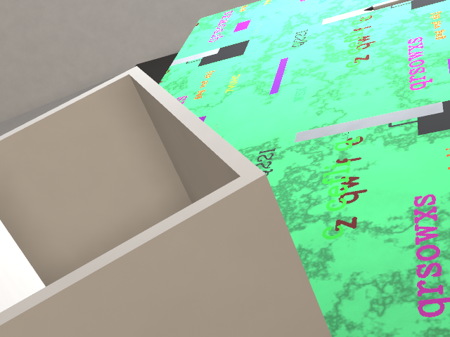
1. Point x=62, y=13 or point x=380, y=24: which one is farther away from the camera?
Point x=62, y=13
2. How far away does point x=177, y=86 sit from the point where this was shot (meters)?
1.04 meters
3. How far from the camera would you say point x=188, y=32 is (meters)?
3.88 meters
